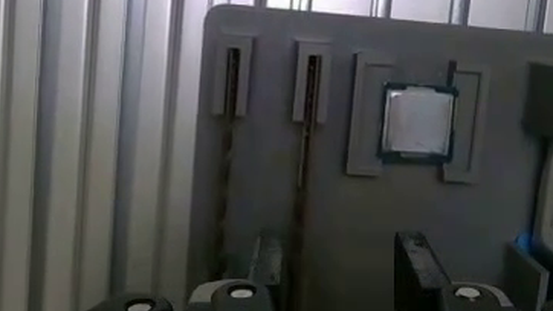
Query: What depth does the camera see the square chip at 419,121 at in cm? A rough figure will do. Write numbers in words.
Result: Twenty-eight centimetres.
Query: How far is the square chip at 419,121 from the ram at 304,171 in cm? A rough figure will do. Write numbers in words.
Result: Six centimetres.
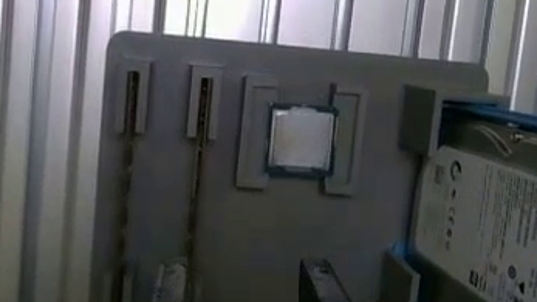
Query: What depth does the camera see the small square silver processor chip at 300,143 at in cm? A rough figure will do. Write numbers in words.
Result: Thirty-two centimetres.
Query: How far is the ram at 195,195 from the grey plastic fixture tray at 256,225 in cm? A rough figure will do. Write numbers in words.
Result: Four centimetres.
